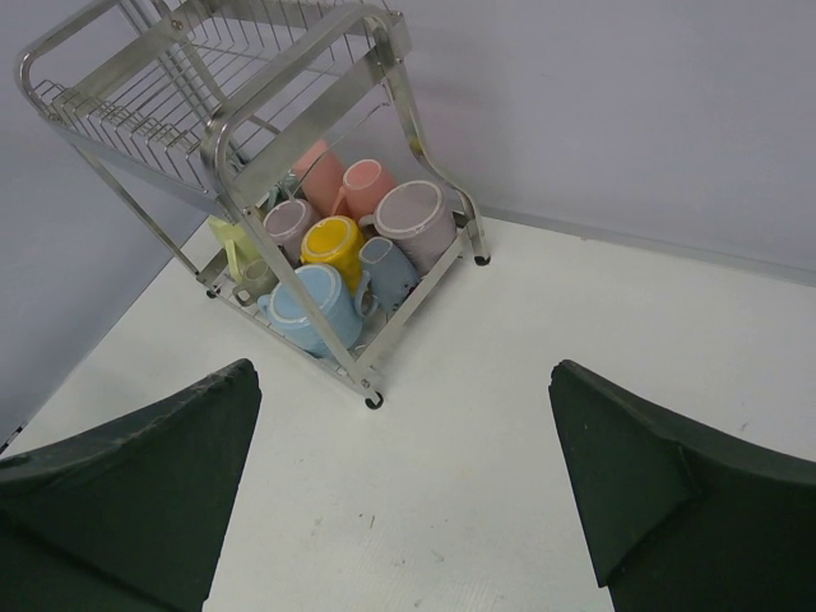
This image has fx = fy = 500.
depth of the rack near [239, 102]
about 13.0 inches

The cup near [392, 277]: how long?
about 3.3 inches

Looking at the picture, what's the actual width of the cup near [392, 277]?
about 2.3 inches

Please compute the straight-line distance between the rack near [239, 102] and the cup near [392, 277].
about 12.6 inches

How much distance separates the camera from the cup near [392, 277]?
about 24.4 inches

